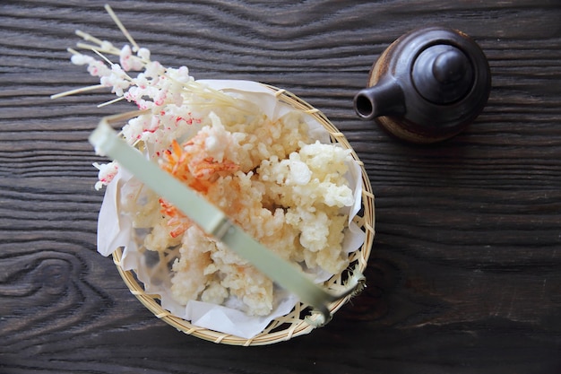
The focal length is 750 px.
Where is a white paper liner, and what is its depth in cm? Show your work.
Pixel: (160, 280)
Edges: (141, 280), (356, 161)
Span in the image = √((356 − 141)² + (280 − 161)²) = 246 px
Real span ≈ 18.2 cm
Distance = focal length × real span / span in the image = 750 × 18.2 / 246 = 55.5 cm
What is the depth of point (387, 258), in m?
0.603
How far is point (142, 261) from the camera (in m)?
0.564
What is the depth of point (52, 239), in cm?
61.7
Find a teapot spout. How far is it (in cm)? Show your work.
Pixel: (380, 100)
Edges: (354, 108), (402, 93)
Span in the image = √((402 − 354)² + (108 − 93)²) = 50 px
Real span ≈ 3.4 cm
Distance = focal length × real span / span in the image = 750 × 3.4 / 50 = 51.0 cm
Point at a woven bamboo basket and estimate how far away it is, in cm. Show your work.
Pixel: (299, 311)
Edges: (201, 338), (367, 177)
Span in the image = √((367 − 201)² + (338 − 177)²) = 231 px
Real span ≈ 17.3 cm
Distance = focal length × real span / span in the image = 750 × 17.3 / 231 = 56.2 cm
